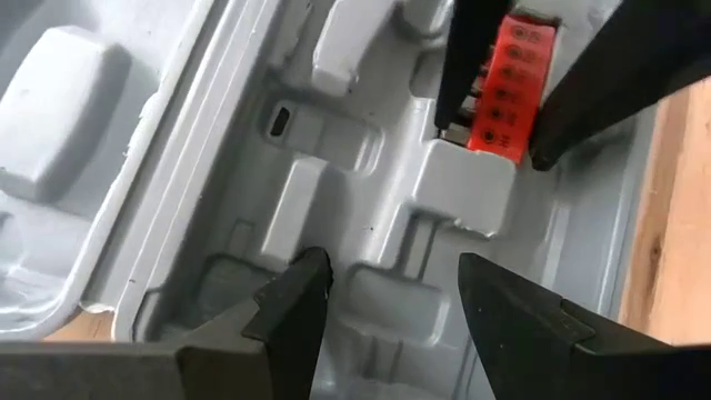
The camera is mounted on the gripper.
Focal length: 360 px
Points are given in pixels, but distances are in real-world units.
Operator: How far off is point (312,266) from point (246,285)?
Robot: 27 millimeters
Operator: Checking: how far is point (300,131) from my camera right now?
Robot: 121 millimeters
Operator: Looking at this photo, what's the depth of point (16,252)?
Robot: 99 millimeters
Operator: please estimate depth for point (500,308)
Robot: 79 millimeters
Operator: Let me know the depth of point (312,266).
Robot: 93 millimeters
Operator: How far away does point (246,285) sit from the point where this was shot?
Robot: 107 millimeters
Operator: What's the range from the camera to point (67,68)?
Robot: 98 millimeters
Operator: I'm wondering how far point (300,131) is from point (671,117).
Robot: 131 millimeters
